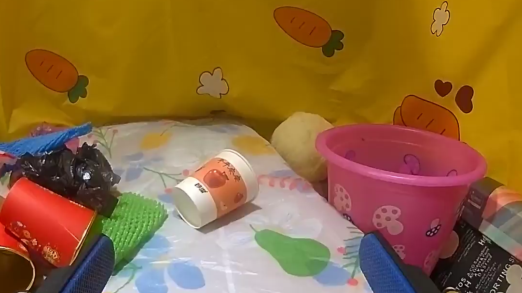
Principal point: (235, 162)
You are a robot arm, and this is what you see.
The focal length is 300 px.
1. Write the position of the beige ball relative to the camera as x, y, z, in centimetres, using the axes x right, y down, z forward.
[11.2, -3.5, 55.1]
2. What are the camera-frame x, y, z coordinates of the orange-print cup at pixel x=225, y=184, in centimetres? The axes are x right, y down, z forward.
[-1.0, 3.1, 32.0]
